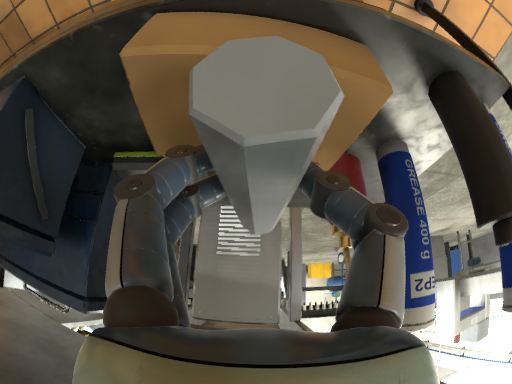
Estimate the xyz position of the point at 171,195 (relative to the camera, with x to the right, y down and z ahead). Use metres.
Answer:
(-0.036, 0.001, 0.088)

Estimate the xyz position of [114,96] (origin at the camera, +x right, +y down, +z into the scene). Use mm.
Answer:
(-164, -110, 198)

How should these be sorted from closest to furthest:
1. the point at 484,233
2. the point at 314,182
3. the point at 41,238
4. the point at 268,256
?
the point at 314,182 → the point at 41,238 → the point at 268,256 → the point at 484,233

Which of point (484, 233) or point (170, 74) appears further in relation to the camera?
point (484, 233)

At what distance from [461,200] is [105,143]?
197.2 centimetres

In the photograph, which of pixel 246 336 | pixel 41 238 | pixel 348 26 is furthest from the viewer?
pixel 41 238

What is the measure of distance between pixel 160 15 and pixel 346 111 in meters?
0.157

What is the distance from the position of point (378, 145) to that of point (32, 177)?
470 mm

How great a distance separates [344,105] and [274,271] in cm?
51.2

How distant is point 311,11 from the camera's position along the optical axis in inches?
4.72

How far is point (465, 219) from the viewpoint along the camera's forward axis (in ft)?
5.199

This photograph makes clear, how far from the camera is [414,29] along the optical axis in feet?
0.362

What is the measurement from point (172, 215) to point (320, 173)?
0.076 m

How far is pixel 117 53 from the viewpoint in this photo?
14.7 centimetres

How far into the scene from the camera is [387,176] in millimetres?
246

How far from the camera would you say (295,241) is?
64.7 cm

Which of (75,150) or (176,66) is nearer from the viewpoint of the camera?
(176,66)

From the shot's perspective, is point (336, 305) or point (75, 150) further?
point (336, 305)

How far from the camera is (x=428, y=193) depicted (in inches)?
40.87

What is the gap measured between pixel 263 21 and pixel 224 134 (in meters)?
0.132

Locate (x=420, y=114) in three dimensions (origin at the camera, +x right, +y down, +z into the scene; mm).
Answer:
(199, -94, 199)

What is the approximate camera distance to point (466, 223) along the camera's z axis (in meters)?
1.747

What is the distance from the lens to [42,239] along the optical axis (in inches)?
7.44
